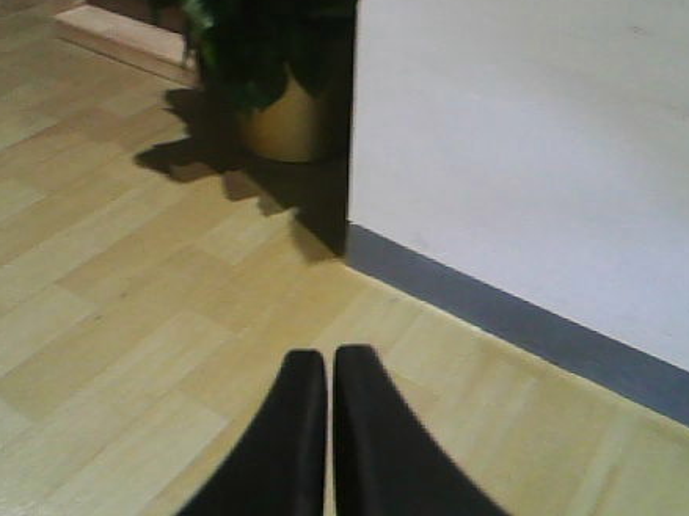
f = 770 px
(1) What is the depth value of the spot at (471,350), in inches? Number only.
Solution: 56.1
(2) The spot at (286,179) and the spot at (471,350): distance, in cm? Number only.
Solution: 66.0
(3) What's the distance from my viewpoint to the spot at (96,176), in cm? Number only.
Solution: 182.2
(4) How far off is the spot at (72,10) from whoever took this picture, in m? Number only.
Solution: 2.444
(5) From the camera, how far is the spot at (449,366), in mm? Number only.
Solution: 1395
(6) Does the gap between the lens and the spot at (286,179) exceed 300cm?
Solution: no
